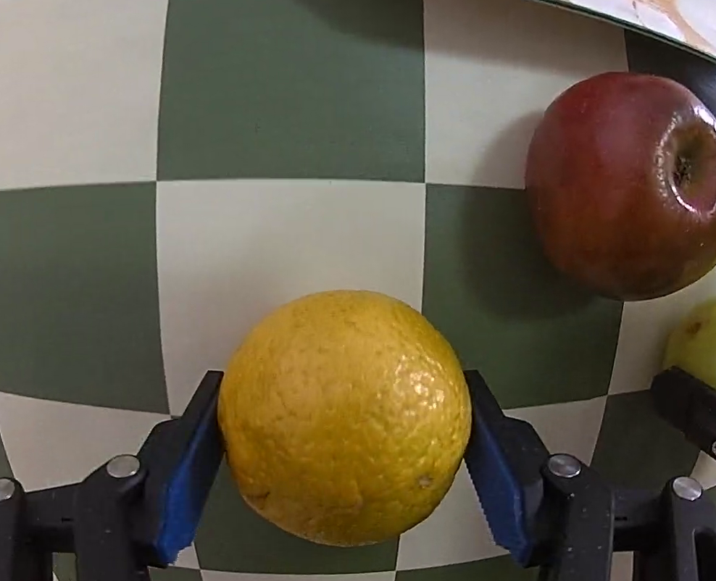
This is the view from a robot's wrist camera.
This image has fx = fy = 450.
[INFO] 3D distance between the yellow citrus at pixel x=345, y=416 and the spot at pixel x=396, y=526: 31 millimeters
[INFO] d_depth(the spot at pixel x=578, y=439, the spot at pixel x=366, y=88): 33 millimeters
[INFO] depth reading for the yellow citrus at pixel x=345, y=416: 83 millimeters
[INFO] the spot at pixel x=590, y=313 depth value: 139 millimeters
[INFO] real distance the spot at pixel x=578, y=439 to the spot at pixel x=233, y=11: 189 millimeters
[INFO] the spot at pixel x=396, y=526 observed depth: 89 millimeters
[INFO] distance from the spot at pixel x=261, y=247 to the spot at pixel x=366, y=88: 54 millimeters
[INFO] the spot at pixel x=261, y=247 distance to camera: 123 millimeters
